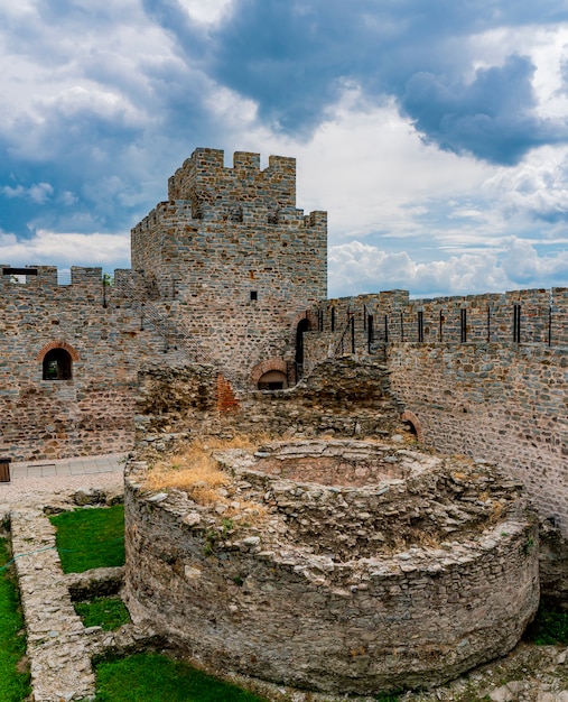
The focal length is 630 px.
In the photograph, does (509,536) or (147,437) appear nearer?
(509,536)

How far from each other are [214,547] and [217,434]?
192 inches

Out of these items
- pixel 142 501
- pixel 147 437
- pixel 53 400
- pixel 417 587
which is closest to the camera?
pixel 417 587

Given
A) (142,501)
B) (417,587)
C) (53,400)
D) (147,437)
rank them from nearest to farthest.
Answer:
(417,587) → (142,501) → (147,437) → (53,400)

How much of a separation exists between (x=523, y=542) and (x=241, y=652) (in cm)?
362

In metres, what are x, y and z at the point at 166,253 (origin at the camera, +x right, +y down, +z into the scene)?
(-3.56, -2.94, 19.11)

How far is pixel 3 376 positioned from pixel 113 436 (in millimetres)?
3365

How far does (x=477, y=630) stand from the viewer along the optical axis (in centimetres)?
721

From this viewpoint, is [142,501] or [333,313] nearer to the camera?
[142,501]

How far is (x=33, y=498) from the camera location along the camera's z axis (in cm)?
1345

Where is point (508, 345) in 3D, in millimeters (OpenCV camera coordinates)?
(3967, -89, 11164)

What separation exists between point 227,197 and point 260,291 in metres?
3.13

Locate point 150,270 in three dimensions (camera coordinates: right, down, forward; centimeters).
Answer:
(-431, -259, 2039)

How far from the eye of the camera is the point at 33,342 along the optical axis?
17.2m

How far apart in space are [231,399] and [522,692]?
7.05 meters

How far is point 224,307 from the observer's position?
19.8 metres

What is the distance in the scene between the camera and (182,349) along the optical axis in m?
19.0

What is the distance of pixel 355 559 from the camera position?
768cm

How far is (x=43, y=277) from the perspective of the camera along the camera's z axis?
17.3 metres

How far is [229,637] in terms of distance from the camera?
23.5 ft

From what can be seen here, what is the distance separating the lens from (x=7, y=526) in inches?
475

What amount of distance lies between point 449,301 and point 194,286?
27.0 feet
